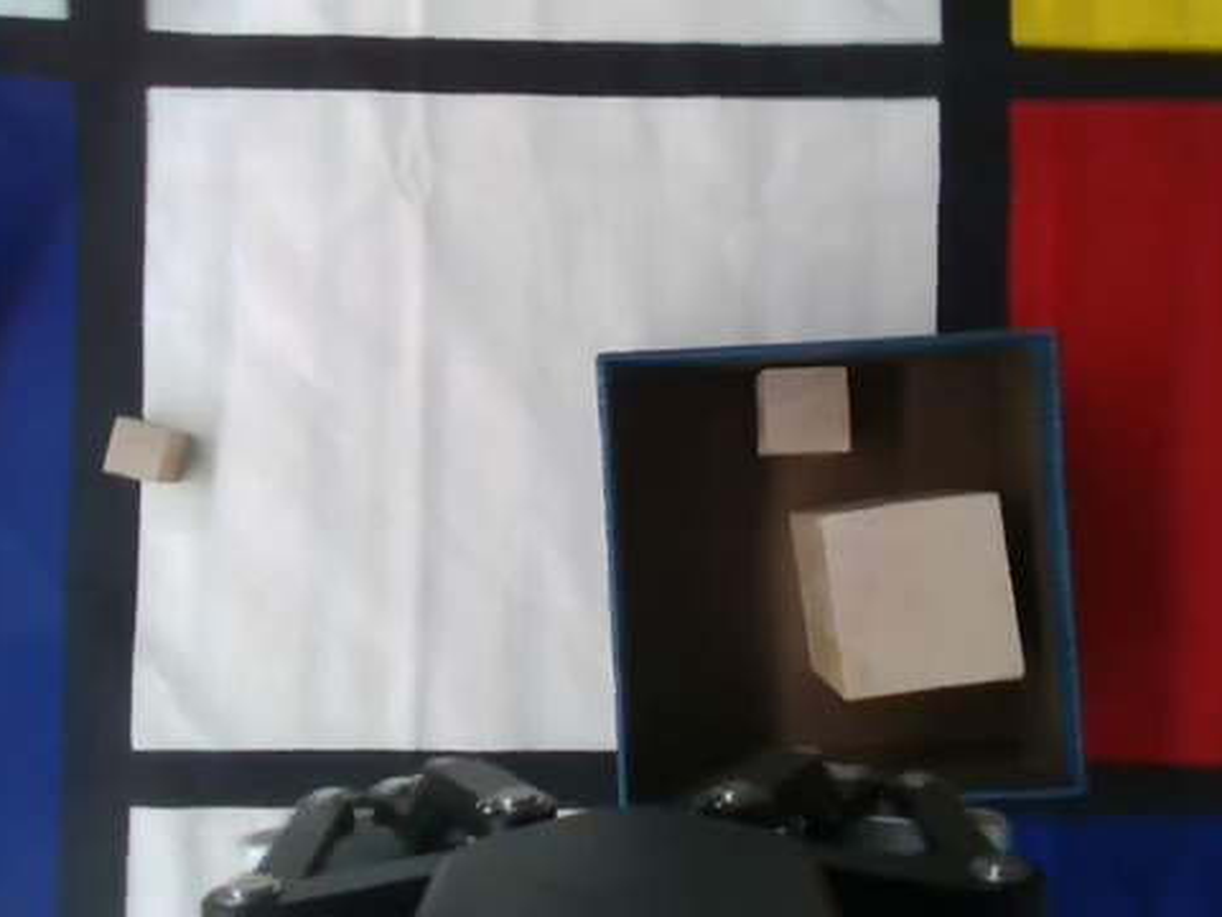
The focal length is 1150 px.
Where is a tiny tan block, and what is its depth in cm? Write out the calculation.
Pixel: (805, 390)
Endpoints: (759, 411), (849, 411)
Size in the image = 849 - 759 = 90 px
Real size ≈ 3.1 cm
Distance = focal length * real size / size in the image = 1150 * 3.1 / 90 = 39.6 cm
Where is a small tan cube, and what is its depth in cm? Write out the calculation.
Pixel: (902, 559)
Endpoints: (895, 501), (919, 688)
Size in the image = sqrt((919 - 895)^2 + (688 - 501)^2) = 189 px
Real size ≈ 6.0 cm
Distance = focal length * real size / size in the image = 1150 * 6.0 / 189 = 36.5 cm
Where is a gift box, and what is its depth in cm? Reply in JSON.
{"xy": [953, 419], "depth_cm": 43.0}
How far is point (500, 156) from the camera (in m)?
0.43
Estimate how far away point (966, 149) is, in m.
0.43
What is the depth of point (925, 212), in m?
0.43
